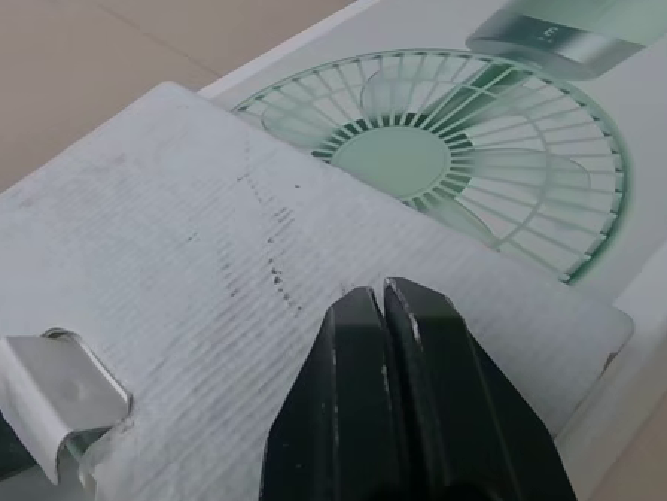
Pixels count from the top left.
In this picture, how far from the camera is the point at x=286, y=331?
[A] 111 mm
[B] 204 mm
Answer: A
What is the true 3D distance from the point at x=425, y=392 to the point at x=310, y=239?
[A] 401 mm
[B] 65 mm
[C] 219 mm
[D] 119 mm
Answer: B
Of the point at x=69, y=357 and the point at x=588, y=42, which is a longer way from the camera?
[A] the point at x=69, y=357
[B] the point at x=588, y=42
Answer: B
